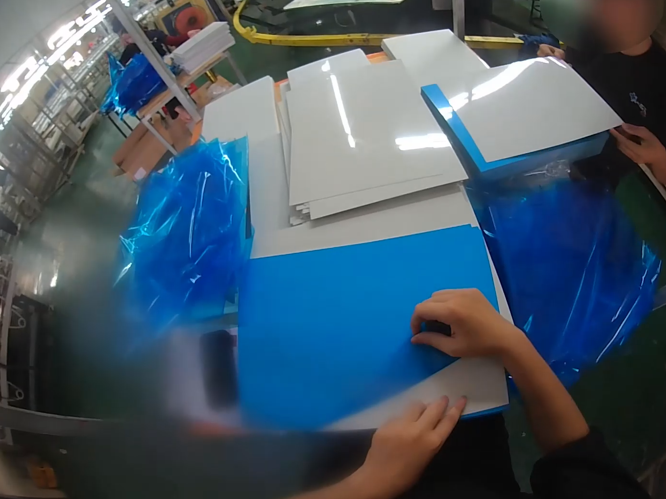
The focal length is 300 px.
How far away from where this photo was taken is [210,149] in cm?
53.9

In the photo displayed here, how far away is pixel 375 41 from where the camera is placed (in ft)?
3.220

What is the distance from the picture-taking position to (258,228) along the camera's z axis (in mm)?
489

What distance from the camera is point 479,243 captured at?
15.19 inches

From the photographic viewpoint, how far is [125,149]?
95.99 inches

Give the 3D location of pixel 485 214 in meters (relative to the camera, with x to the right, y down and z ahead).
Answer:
(0.233, -0.054, 0.408)

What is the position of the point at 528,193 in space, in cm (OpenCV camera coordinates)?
(33.1, -9.6, 41.5)

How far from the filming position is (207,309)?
1.328ft

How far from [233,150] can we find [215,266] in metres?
0.265

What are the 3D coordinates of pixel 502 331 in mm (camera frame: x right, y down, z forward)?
(192, 95, 287)

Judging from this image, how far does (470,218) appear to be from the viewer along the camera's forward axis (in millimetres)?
402

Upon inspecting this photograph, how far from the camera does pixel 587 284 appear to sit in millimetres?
325

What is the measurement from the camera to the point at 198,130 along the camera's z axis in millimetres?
901
